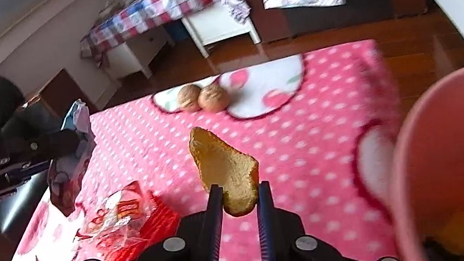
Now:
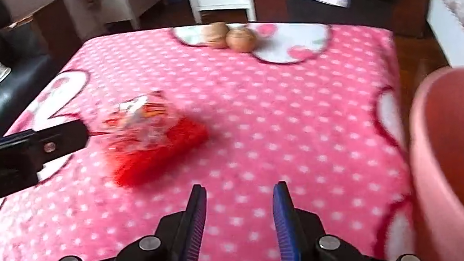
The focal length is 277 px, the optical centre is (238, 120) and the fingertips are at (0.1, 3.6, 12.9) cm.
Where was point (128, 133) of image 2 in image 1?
[111, 232]
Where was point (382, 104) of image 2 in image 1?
[363, 153]
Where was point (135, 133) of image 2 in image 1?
[115, 232]
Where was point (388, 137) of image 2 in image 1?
[370, 198]
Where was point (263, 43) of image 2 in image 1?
[236, 96]
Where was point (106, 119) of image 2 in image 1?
[94, 217]
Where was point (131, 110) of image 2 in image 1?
[111, 208]
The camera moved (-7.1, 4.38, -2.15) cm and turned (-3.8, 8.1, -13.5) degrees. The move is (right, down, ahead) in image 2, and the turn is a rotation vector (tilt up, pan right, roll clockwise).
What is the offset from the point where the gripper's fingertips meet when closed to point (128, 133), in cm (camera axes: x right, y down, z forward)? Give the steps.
In image 1: (111, 232)
Lens distortion: too large to triangulate
Depth ≈ 22.3 cm
Right of the camera ≈ -9.4 cm
Down from the camera ≈ 1.1 cm
Offset = (right, down, depth) - fingertips = (-9.4, 1.1, 22.3) - (0.1, 3.6, 12.9) = (-9.5, -2.5, 9.4) cm
Between the fingers? no
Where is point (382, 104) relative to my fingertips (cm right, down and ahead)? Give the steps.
In image 1: (363, 153)
Lens distortion: too large to triangulate
Depth ≈ 23.1 cm
Right of the camera ≈ 13.3 cm
Down from the camera ≈ -1.4 cm
Offset = (right, down, depth) - fingertips = (13.3, -1.4, 23.1) - (0.1, 3.6, 12.9) = (13.2, -5.0, 10.2) cm
Between the fingers? no
